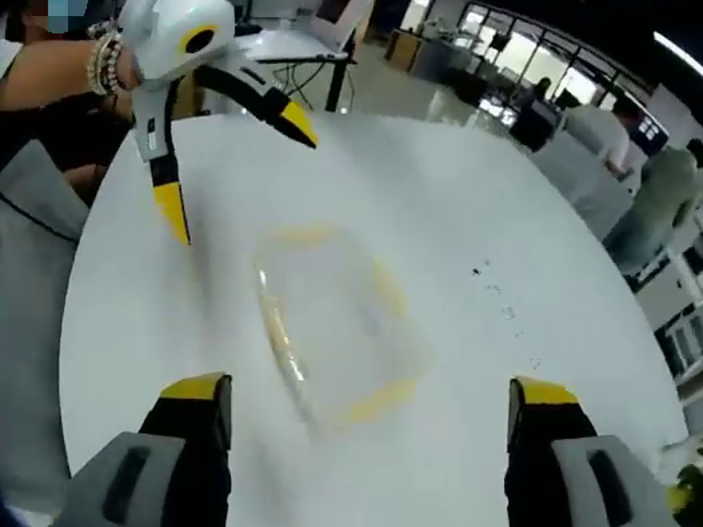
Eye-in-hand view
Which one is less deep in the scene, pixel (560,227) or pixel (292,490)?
pixel (292,490)
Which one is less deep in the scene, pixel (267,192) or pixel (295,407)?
pixel (295,407)
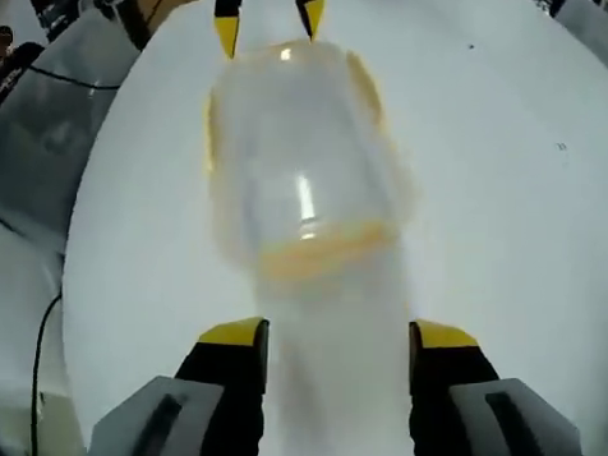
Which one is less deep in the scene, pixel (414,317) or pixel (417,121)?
pixel (414,317)
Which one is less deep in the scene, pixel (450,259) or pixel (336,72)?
pixel (450,259)
